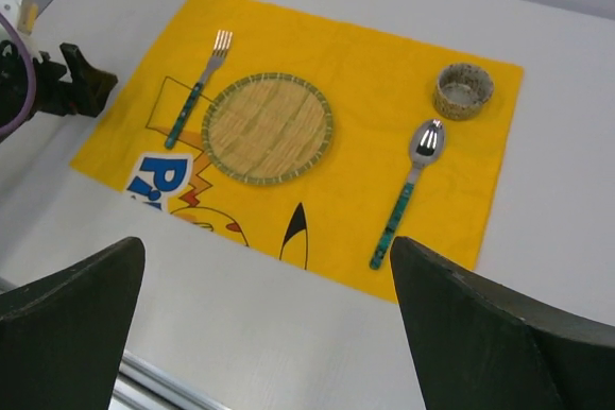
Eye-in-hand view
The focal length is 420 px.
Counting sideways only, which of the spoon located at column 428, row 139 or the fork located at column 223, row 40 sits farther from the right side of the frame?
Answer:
The fork
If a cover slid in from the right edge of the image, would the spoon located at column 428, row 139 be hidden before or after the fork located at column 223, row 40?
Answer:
Before
